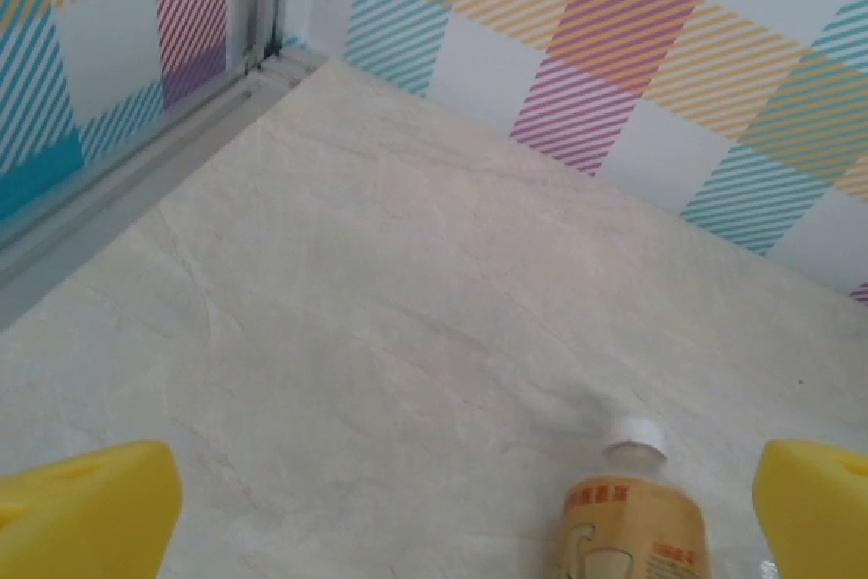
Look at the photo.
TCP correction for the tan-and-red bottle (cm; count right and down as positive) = 7.0, 14.0
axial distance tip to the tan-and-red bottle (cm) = 9.3
